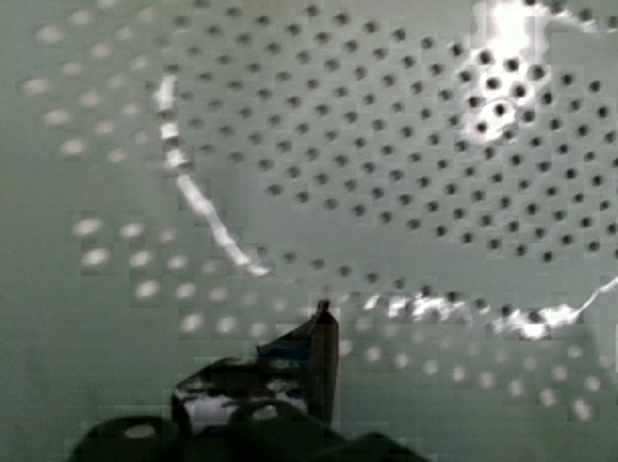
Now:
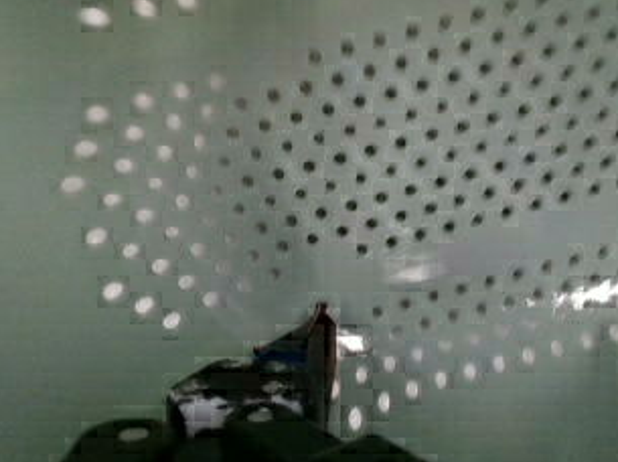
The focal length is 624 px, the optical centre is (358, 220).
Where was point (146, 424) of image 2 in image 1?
on the gripper
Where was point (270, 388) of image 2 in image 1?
on the gripper
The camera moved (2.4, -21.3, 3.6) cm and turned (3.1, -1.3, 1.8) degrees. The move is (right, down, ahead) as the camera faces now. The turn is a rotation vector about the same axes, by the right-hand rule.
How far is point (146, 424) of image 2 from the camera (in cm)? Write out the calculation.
Same point in image 1: it moves with the camera, so can't triangulate
Depth by eye ≈ 9.7 cm
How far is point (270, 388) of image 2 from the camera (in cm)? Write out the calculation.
Same point in image 1: it moves with the camera, so can't triangulate
Depth by eye ≈ 11.3 cm
